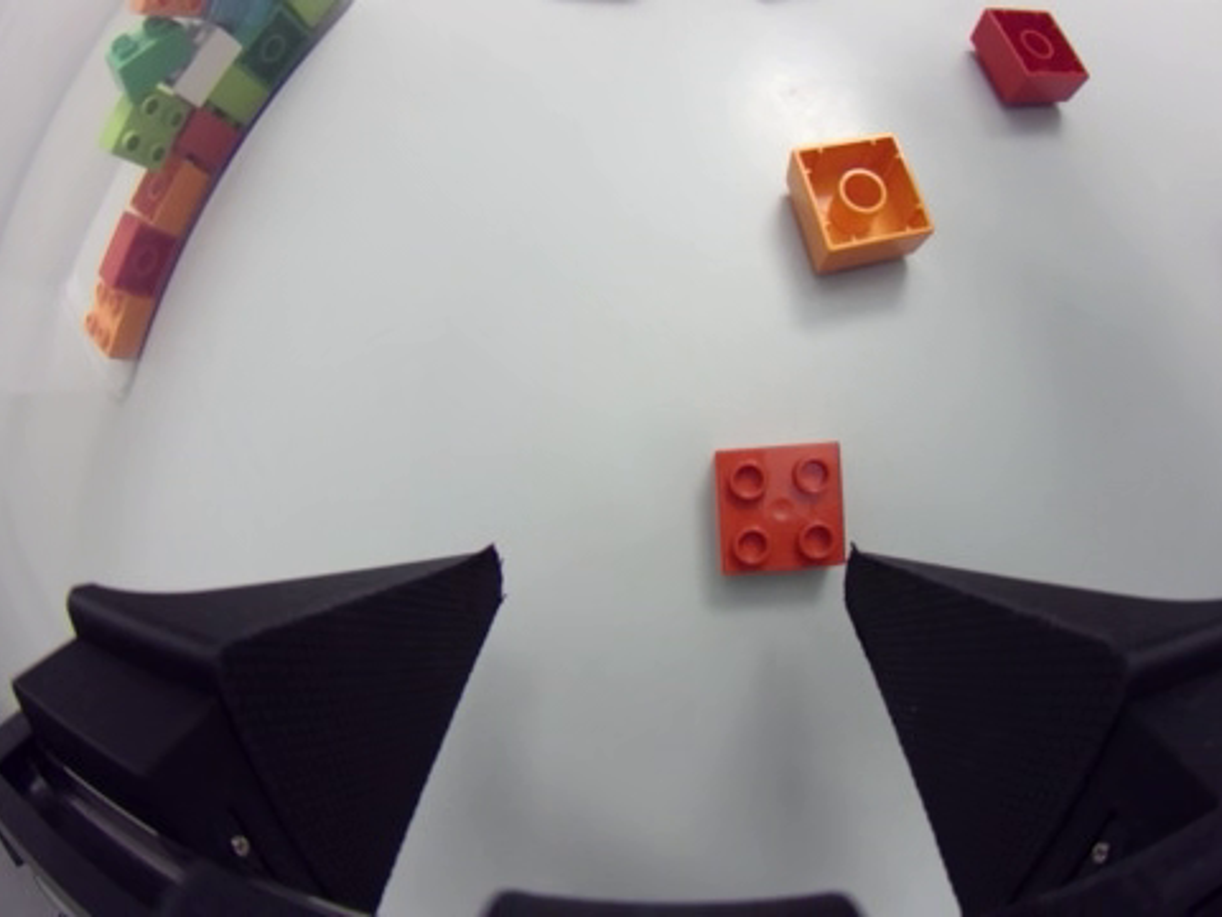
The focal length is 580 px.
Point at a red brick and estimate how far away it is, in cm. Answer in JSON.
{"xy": [777, 510], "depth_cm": 14.2}
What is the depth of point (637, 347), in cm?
16.5
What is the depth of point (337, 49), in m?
0.186
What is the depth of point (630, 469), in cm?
16.2
